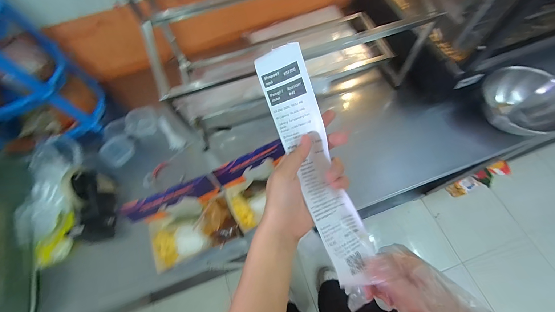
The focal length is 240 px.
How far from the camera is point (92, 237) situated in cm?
52.6

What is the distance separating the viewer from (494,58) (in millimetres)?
565

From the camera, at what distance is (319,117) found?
0.270m

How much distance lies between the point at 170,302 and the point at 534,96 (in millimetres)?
1622

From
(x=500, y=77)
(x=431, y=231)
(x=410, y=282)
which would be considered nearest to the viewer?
(x=410, y=282)

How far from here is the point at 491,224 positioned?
141.7 centimetres

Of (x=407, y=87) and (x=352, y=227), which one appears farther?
(x=407, y=87)

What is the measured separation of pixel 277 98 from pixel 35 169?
69.2cm

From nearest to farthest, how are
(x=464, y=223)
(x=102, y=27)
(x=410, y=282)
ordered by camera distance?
(x=410, y=282) < (x=102, y=27) < (x=464, y=223)

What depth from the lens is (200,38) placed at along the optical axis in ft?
2.403

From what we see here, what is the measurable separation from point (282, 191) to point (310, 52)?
60.1cm

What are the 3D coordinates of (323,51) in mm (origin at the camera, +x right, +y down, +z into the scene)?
(142, -322, 733)

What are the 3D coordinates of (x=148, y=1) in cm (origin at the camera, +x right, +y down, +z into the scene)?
(-31.4, -37.4, 57.6)

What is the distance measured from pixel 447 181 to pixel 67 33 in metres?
1.521

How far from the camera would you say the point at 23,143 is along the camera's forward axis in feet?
2.115

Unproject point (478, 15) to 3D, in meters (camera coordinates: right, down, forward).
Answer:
(0.423, -0.297, 0.501)

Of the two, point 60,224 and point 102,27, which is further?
point 102,27

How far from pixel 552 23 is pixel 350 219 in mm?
828

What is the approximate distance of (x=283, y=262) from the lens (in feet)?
0.900

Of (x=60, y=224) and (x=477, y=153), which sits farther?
(x=477, y=153)

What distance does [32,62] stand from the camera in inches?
20.43

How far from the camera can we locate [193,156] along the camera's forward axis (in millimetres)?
644

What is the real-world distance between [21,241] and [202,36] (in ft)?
2.293
